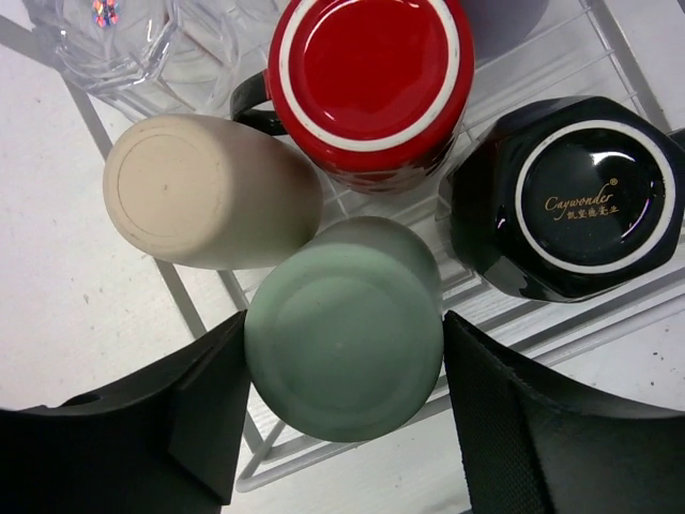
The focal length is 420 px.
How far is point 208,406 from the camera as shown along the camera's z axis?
97mm

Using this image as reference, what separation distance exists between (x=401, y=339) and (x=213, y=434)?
54 millimetres

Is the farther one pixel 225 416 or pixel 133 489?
pixel 225 416

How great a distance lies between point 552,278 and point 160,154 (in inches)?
5.63

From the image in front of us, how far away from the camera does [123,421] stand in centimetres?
6.2

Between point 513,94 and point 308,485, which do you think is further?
point 308,485

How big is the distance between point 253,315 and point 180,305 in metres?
0.216

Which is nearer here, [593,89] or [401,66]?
[401,66]

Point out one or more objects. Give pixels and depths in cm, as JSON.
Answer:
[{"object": "beige tumbler", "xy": [209, 190], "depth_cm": 15.3}, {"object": "black mug", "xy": [564, 198], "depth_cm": 12.8}, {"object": "red mug", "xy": [369, 80], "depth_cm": 16.1}]

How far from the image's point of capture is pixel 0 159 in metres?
0.330

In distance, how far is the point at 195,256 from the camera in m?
0.166

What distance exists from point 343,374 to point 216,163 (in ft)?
0.290

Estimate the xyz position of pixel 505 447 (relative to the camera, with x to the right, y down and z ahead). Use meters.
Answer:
(0.032, 0.038, 0.086)

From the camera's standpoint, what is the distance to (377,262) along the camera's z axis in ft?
0.391

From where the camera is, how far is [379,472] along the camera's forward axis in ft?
0.999

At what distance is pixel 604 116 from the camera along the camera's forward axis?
12.5cm

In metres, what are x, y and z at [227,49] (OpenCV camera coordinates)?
(-0.063, -0.109, 0.213)

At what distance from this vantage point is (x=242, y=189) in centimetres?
16.3
